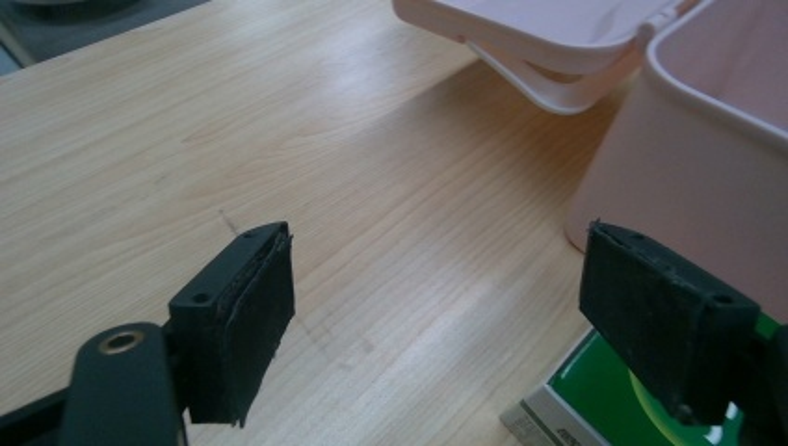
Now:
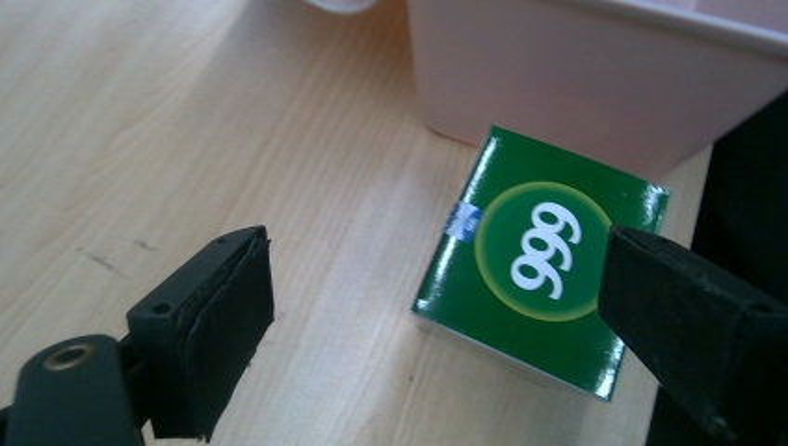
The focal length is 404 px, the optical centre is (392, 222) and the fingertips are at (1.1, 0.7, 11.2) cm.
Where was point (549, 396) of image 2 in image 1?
out of view
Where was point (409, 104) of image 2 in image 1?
[554, 211]
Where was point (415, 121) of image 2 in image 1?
[555, 227]
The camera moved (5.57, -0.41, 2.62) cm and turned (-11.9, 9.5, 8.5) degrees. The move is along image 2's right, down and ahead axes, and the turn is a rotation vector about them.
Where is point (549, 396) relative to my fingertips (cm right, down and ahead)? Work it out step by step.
Same point in image 1: out of view, so can't triangulate
Depth ≈ 24.2 cm
Right of the camera ≈ 9.5 cm
Down from the camera ≈ 10.6 cm
From the fingertips = (right, down, depth) - fingertips = (9.5, 10.6, 24.2) - (1.1, 0.7, 11.2) = (8.4, 9.9, 13.0) cm
Would closing now pinch that exact spot? no
